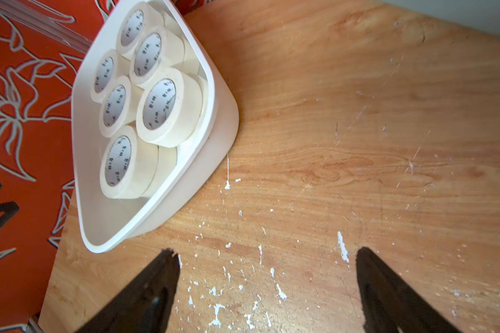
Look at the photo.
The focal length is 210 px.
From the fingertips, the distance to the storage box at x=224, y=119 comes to 21.0 cm.
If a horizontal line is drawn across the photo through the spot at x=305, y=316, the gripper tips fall above it.
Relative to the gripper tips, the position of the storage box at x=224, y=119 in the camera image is higher.
